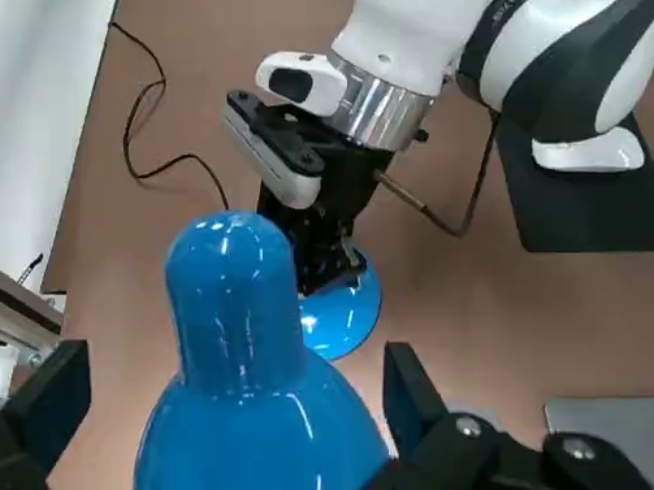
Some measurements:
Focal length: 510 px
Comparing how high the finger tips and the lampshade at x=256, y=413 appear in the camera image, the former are higher.
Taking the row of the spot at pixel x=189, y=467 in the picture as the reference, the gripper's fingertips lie above it.
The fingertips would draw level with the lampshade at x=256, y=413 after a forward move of 1.1 centimeters.
